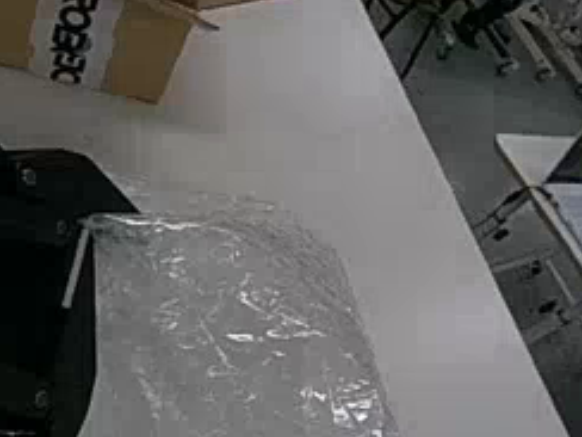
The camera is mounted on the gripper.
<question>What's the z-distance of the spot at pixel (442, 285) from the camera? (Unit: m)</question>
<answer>0.519 m</answer>
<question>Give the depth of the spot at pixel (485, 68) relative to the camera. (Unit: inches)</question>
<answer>130.3 in</answer>
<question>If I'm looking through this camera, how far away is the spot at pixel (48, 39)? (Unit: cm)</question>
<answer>42.4 cm</answer>
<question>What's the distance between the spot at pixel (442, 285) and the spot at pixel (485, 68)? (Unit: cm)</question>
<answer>319.7 cm</answer>
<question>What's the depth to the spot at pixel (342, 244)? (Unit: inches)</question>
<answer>19.3 in</answer>
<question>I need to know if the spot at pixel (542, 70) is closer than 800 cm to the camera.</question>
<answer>yes</answer>
